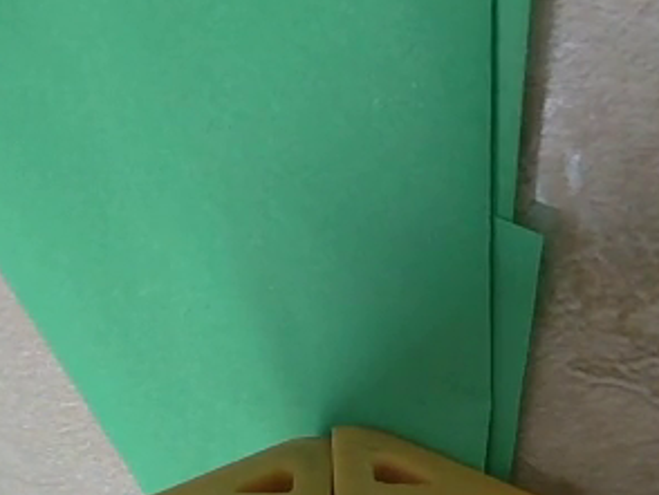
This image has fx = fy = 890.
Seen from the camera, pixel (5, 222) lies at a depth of 0.120 m.
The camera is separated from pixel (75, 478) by 0.141 m.
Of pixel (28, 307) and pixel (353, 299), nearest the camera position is pixel (353, 299).
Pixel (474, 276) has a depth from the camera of 0.074 m.
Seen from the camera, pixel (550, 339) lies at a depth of 0.073 m.
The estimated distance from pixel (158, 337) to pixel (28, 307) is 0.029 m.
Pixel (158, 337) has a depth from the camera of 0.108 m.
